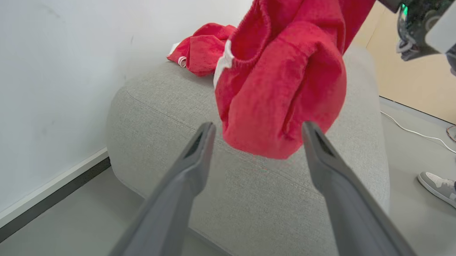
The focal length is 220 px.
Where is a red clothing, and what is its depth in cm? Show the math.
Position in the image: (197, 53)
Edge pixels: (187, 68), (213, 23)
Size in pixels = sqrt((213 - 187)^2 + (68 - 23)^2) = 52 px
Actual size ≈ 10.8 cm
Depth = focal length * actual size / size in pixels = 220 * 10.8 / 52 = 45.7 cm
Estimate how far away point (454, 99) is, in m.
1.283
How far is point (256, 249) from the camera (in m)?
0.370
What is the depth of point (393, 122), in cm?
127.3
